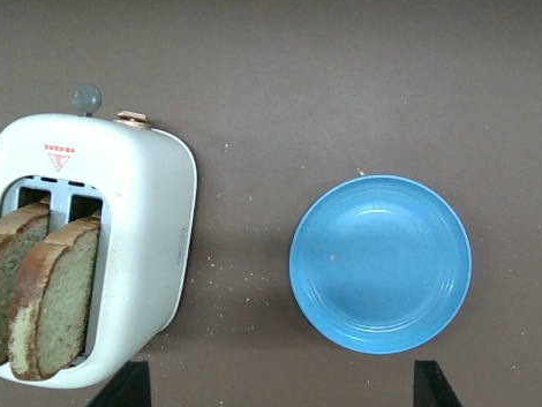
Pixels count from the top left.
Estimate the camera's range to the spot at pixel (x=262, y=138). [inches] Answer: Approx. 19.9in.
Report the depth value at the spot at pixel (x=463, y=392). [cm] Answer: Approx. 50.6cm.
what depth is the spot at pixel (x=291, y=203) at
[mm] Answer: Approx. 508mm.
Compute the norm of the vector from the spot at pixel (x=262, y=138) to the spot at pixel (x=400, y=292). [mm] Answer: Approx. 234mm.
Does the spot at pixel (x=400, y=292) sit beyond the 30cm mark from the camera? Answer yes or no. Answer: Yes.
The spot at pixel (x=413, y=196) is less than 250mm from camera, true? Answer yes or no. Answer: No.
